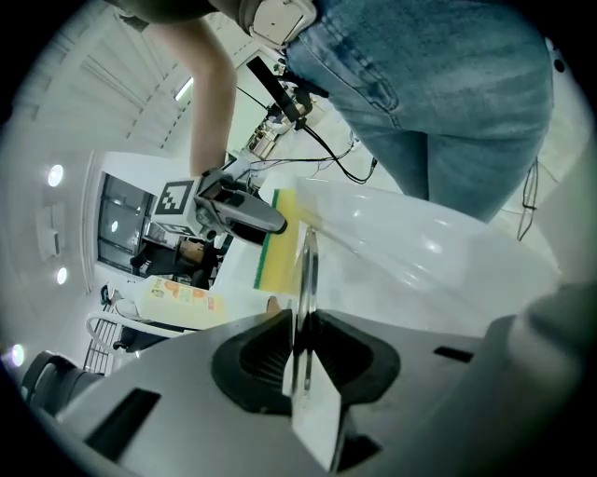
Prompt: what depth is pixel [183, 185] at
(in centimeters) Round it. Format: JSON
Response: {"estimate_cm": 15}

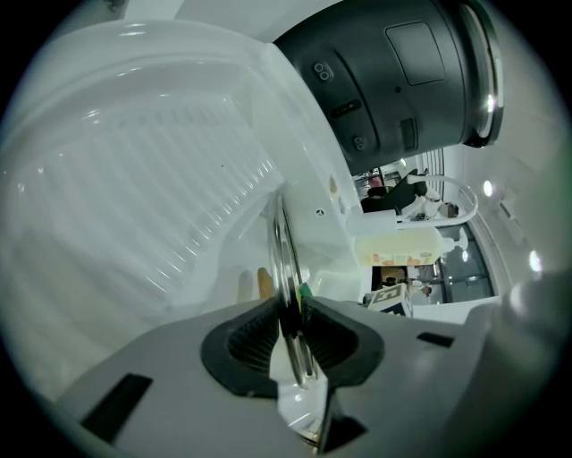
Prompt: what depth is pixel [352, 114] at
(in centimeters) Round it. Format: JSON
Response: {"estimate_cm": 28}

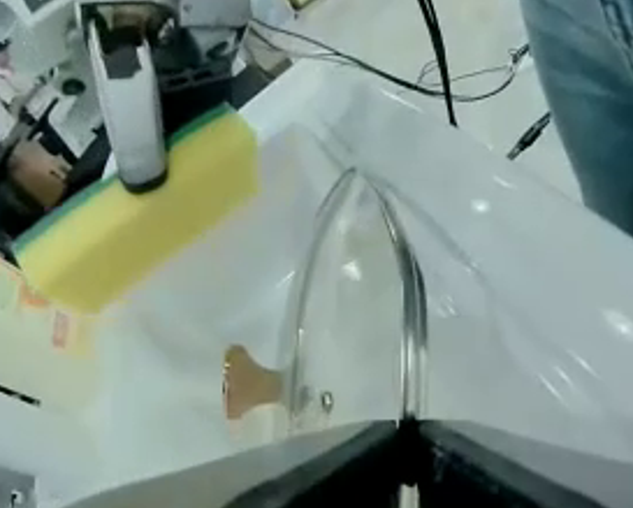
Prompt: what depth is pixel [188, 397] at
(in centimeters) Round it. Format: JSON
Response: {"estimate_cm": 37}

